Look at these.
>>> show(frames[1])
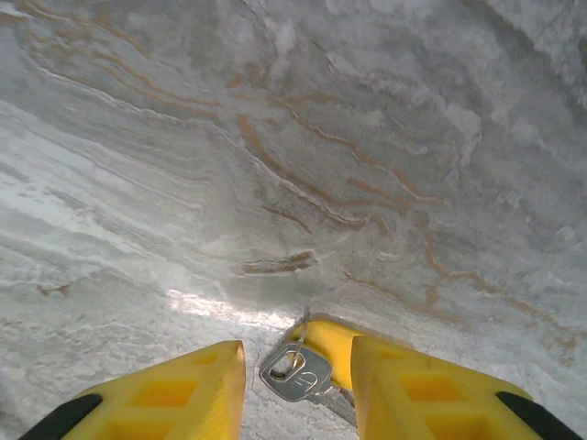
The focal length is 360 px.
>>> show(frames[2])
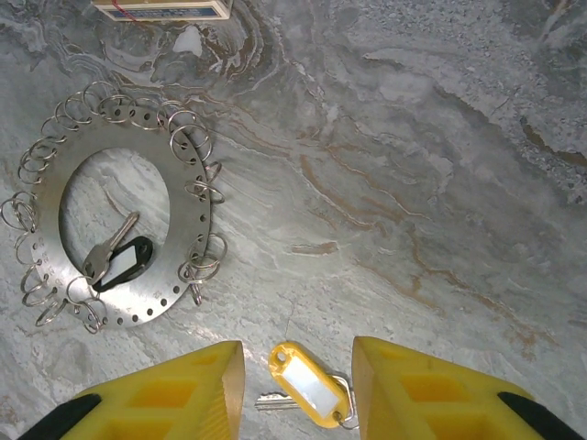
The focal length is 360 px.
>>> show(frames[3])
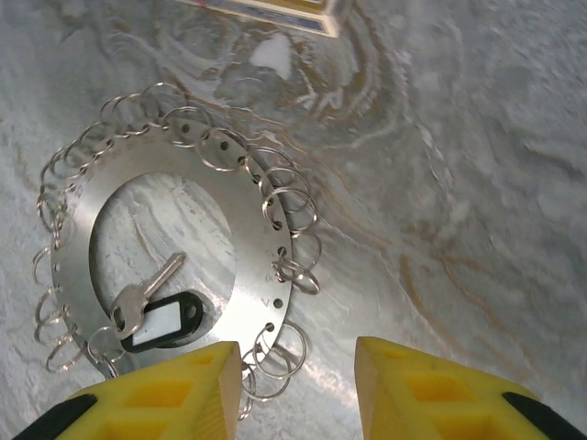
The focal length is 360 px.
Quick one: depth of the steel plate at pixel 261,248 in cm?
16.0

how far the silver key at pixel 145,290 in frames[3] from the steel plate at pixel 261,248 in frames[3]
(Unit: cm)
6.8

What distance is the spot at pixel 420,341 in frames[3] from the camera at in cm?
14.0

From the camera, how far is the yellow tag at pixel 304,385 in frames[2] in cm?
18.0

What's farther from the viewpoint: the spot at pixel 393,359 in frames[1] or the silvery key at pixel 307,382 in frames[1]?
silvery key at pixel 307,382 in frames[1]

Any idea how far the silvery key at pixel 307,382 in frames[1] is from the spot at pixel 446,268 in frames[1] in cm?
6.3

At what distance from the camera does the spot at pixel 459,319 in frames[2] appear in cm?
16.3

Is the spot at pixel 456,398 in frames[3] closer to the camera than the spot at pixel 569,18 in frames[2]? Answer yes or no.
yes

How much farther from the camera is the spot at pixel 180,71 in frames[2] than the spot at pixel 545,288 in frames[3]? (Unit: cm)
9.2

